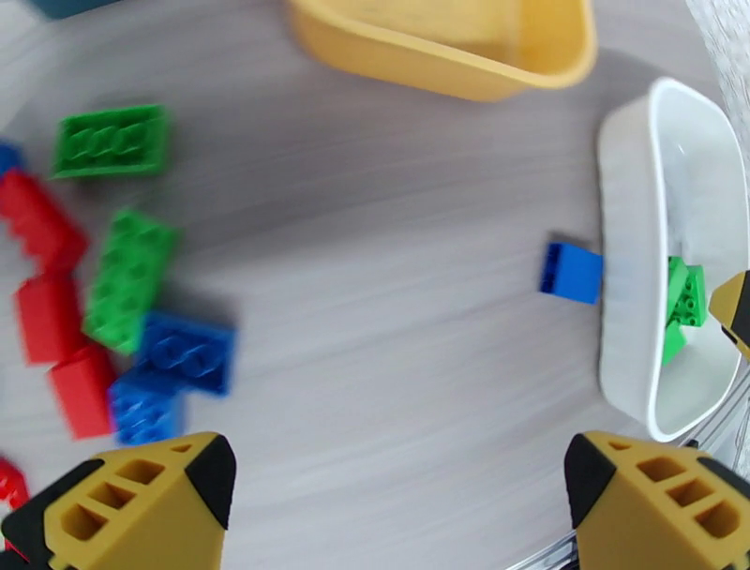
- the green brick at (115, 141) separation from fingertips: 0.177 m
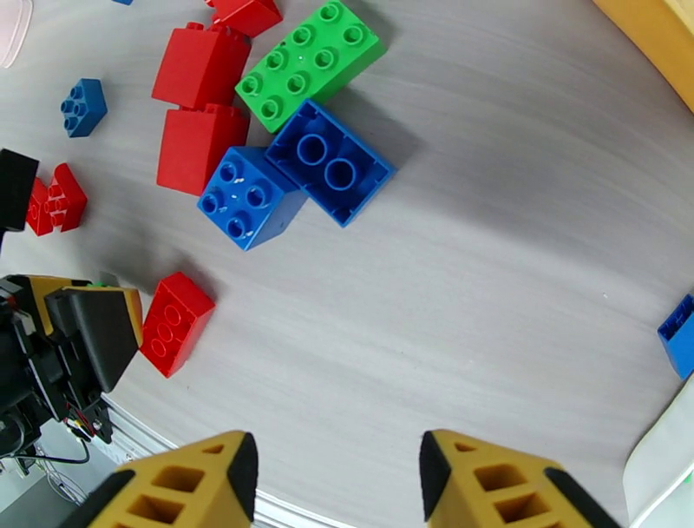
- the green brick at (333, 46) separation from fingertips: 0.146 m
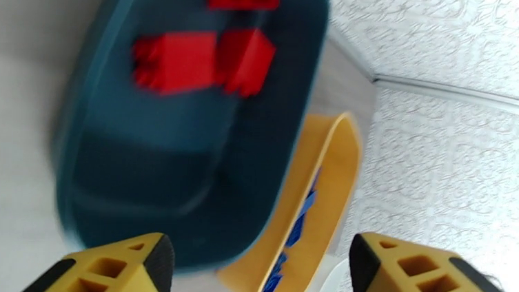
- the yellow bin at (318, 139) separation from fingertips: 0.202 m
